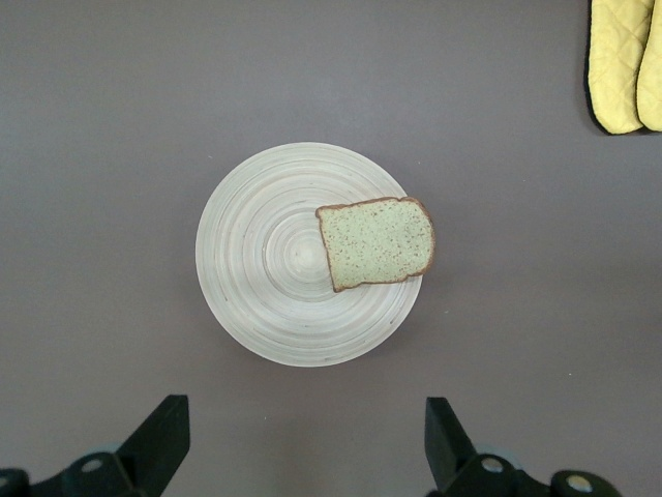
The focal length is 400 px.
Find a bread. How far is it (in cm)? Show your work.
Position in the image: (377, 241)
Endpoints: (325, 250), (433, 233)
Apparent span = √((433 - 325)² + (250 - 233)²) = 109 px
Real span ≈ 14.0 cm
Depth = focal length · real span / apparent span = 400 · 14.0 / 109 = 51.4 cm
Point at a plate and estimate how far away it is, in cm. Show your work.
Position in the image: (269, 259)
Endpoints: (284, 145), (326, 366)
Apparent span = √((326 - 284)² + (366 - 145)²) = 225 px
Real span ≈ 29.7 cm
Depth = focal length · real span / apparent span = 400 · 29.7 / 225 = 52.8 cm
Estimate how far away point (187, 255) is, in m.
0.560
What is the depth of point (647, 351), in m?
0.578
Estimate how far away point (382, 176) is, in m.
0.504
